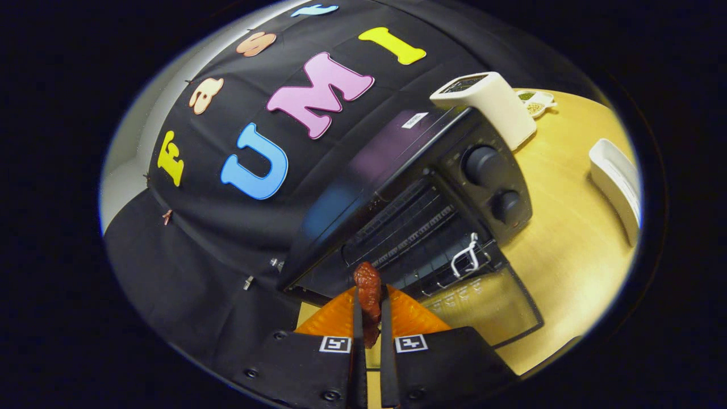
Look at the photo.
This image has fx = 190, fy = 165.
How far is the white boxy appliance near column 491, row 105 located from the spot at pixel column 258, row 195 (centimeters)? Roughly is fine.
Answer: 87cm
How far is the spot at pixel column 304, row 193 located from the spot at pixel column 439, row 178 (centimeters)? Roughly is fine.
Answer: 69cm
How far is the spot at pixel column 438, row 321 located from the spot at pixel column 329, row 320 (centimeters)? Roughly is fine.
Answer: 6cm
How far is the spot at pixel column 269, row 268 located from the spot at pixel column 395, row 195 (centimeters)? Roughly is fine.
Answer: 102cm
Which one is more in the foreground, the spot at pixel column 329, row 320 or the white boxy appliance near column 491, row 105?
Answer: The spot at pixel column 329, row 320
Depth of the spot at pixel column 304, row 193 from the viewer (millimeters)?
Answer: 741mm
